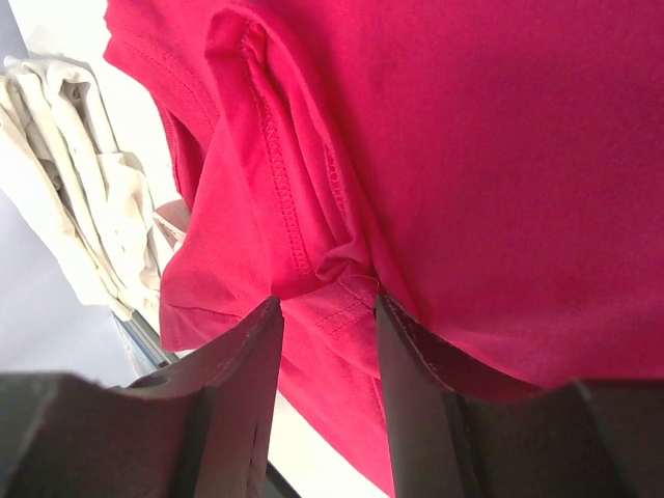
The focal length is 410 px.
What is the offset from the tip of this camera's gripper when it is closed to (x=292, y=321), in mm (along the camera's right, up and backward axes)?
(-18, -14, -46)

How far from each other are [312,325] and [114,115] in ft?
0.815

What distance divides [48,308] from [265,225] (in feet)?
1.987

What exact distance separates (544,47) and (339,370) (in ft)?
0.476

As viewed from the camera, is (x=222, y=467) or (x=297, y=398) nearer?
(x=222, y=467)

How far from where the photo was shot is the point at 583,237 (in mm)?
95

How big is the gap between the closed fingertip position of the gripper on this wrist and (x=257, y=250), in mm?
69

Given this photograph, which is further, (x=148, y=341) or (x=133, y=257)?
(x=148, y=341)

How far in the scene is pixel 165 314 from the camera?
0.268 meters

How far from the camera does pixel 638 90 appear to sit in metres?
0.077

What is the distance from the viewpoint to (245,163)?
0.162 meters

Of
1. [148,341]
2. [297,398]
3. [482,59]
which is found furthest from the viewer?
[148,341]

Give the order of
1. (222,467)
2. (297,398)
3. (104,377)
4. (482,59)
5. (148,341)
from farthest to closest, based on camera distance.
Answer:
(104,377), (148,341), (297,398), (482,59), (222,467)

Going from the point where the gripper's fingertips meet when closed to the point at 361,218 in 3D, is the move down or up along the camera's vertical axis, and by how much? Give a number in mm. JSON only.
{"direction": "up", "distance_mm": 30}

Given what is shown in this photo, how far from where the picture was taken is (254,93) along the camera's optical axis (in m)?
0.152

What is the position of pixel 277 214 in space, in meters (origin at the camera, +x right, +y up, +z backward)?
(-0.023, 0.017, -0.170)

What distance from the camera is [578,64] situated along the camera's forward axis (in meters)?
0.082

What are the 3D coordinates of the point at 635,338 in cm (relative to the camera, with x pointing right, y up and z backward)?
(7.2, -2.0, -9.6)

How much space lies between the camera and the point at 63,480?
0.033 meters

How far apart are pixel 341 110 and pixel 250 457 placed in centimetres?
10.3

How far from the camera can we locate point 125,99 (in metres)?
0.276

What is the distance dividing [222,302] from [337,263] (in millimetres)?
125

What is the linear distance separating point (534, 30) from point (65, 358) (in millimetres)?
793

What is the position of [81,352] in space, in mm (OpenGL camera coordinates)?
(-430, -167, -685)

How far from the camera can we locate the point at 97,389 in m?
0.037

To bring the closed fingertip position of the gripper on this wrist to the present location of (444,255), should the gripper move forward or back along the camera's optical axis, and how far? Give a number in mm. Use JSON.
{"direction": "back", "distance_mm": 23}

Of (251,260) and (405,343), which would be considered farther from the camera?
(251,260)
